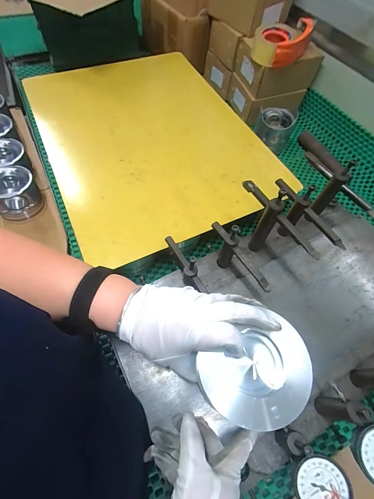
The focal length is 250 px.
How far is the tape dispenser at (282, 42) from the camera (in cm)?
67.0
